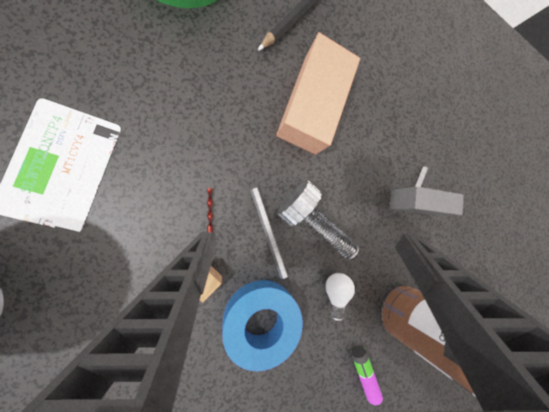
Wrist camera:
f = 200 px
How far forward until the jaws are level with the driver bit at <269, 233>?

Around 0.056m forward.

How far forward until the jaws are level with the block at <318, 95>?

Around 0.122m forward.

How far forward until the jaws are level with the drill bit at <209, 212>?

Around 0.062m forward.

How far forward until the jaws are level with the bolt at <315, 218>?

Around 0.057m forward.

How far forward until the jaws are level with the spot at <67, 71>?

Around 0.115m forward.

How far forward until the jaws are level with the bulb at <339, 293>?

Around 0.020m forward.

